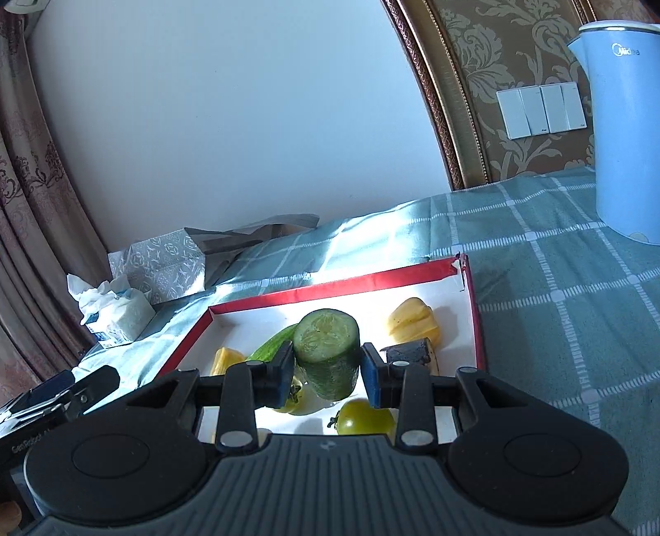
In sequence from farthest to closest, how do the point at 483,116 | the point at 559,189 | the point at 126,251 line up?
1. the point at 126,251
2. the point at 483,116
3. the point at 559,189

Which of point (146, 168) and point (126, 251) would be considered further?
point (146, 168)

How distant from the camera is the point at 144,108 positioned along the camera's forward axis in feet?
2.20

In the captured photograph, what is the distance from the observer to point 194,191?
783 mm

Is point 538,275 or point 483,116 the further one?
point 483,116

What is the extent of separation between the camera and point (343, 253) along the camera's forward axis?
1.431ft

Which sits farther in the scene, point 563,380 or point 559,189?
point 559,189

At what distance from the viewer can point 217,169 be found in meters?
0.72

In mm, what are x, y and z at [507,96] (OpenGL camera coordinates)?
(306, 302, -392)

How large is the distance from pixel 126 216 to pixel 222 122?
56.4 cm

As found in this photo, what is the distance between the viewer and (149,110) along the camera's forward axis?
67.2 centimetres

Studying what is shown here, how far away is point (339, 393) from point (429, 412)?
8.0cm

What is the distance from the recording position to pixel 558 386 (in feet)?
0.50

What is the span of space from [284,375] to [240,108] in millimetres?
690

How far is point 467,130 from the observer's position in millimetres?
450

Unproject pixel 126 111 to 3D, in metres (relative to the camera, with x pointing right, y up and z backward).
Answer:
(-0.607, 0.493, -0.688)

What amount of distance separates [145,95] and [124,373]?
28.76 inches

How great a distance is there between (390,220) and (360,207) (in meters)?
0.23

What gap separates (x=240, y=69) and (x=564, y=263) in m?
0.70

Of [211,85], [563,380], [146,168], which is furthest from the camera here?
[146,168]

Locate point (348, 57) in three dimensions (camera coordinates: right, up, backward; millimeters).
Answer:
(43, 429, -499)

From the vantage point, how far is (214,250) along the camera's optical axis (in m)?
0.53

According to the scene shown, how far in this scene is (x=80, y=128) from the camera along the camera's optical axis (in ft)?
2.49
